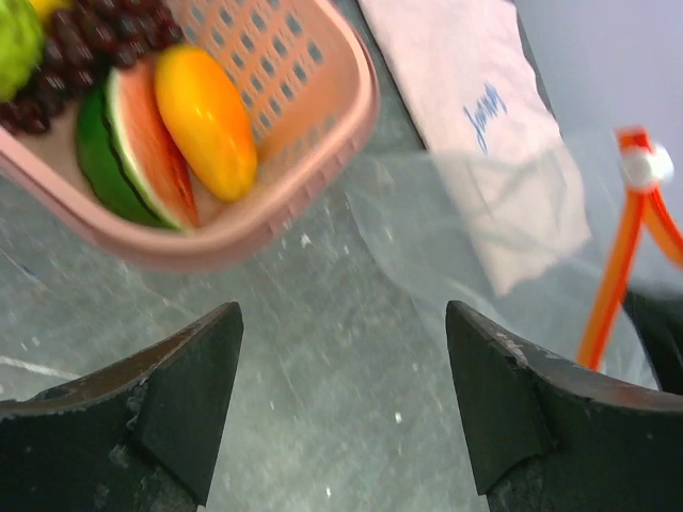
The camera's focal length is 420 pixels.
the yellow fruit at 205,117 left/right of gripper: left
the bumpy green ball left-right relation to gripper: left
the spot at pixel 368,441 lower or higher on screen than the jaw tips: lower
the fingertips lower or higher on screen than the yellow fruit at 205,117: lower
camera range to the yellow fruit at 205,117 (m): 0.309
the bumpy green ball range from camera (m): 0.239
